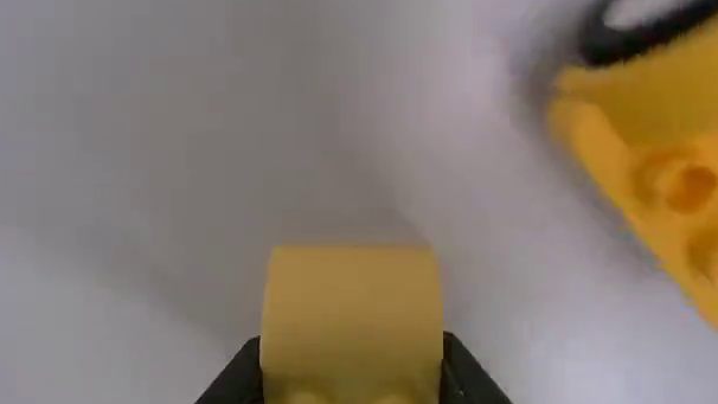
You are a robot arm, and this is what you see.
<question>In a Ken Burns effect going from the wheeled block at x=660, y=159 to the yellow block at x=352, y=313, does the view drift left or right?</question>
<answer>left</answer>
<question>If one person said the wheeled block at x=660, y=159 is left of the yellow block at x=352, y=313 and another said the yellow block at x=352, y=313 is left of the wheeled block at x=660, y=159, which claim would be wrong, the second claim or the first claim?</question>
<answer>the first claim</answer>
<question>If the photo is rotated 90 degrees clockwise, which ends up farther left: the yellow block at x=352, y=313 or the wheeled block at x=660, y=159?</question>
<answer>the yellow block</answer>
